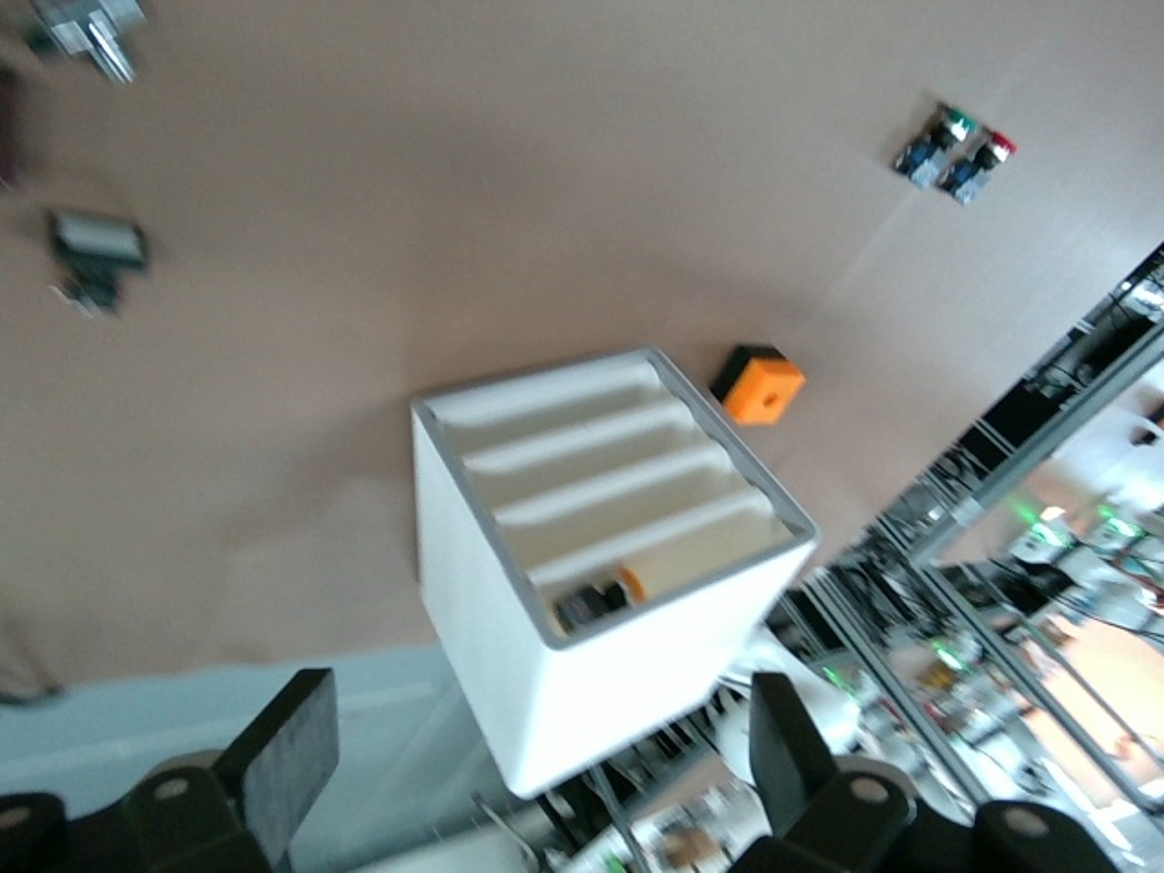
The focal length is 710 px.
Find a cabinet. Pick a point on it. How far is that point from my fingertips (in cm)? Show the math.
Where the fingertips would meet: pixel (543, 710), depth ≈ 16.4 cm
Cabinet: pixel (546, 675), depth ≈ 54.4 cm
Forward = object depth − fingertip depth = 54.4 − 16.4 = 38.0 cm
Right of the fingertips ≈ -2.2 cm
Down from the fingertips ≈ 11.6 cm
Straight-line distance = √(forward² + right² + down²) = √(38.0² + (-2.2)² + 11.6²) = 39.8 cm
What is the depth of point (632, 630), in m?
0.559
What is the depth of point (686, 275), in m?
0.748
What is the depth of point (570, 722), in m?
0.652
